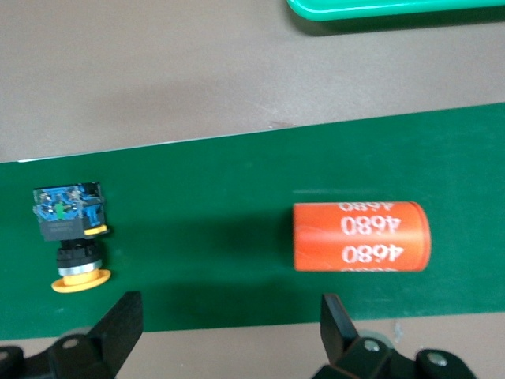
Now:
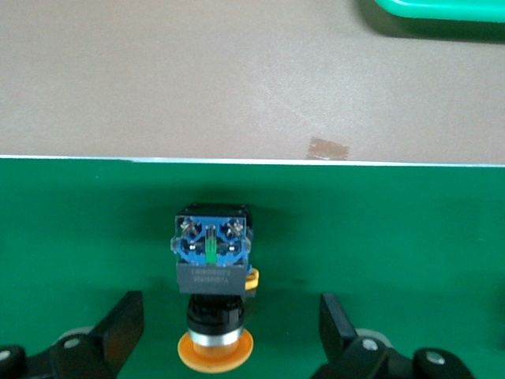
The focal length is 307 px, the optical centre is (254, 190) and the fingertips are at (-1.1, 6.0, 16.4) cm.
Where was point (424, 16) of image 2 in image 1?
[334, 18]
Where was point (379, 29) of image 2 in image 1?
[308, 31]
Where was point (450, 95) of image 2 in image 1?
[372, 73]
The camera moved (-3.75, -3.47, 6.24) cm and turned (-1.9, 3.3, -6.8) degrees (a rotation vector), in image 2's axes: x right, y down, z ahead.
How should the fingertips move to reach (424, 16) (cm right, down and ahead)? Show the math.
In image 1: (334, 18)
Lens distortion: small
Without the rotation = (334, 18) rotated by (1.9, -3.3, 6.8) degrees = (337, 17)
Disparity in x = 337 - 424 = -87 px
Pixels from centre = 337 - 254 = 83 px
Depth = (focal length · move right - pixels from centre · move ahead) / disparity = (307 · (-3.75) - 83 · 6.24) / (-87) = (-1151.25 - 517.92) / (-87) = -1669.17 / (-87) = 19.2 cm
Right of the camera ≈ 10.8 cm
Down from the camera ≈ -11.1 cm
From the fingertips = (right, down, depth) - fingertips = (10.8, -11.1, 19.2) - (-1.1, 6.0, 16.4) = (11.9, -17.1, 2.8) cm
Would the fingertips close on that exact spot? no
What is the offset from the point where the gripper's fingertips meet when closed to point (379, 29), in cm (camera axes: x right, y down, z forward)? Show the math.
In image 1: (308, 31)
Lens distortion: small
Without the rotation = (308, 31) rotated by (1.9, -3.3, 6.8) degrees = (310, 26)
Disparity in x = 310 - 379 = -69 px
Pixels from centre = 310 - 254 = 56 px
Depth = (focal length · move right - pixels from centre · move ahead) / disparity = (307 · (-3.75) - 56 · 6.24) / (-69) = (-1151.25 - 349.44) / (-69) = -1500.69 / (-69) = 21.7 cm
Right of the camera ≈ 9.0 cm
Down from the camera ≈ -11.6 cm
From the fingertips = (right, down, depth) - fingertips = (9.0, -11.6, 21.7) - (-1.1, 6.0, 16.4) = (10.1, -17.6, 5.3) cm
Would the fingertips close on that exact spot? no
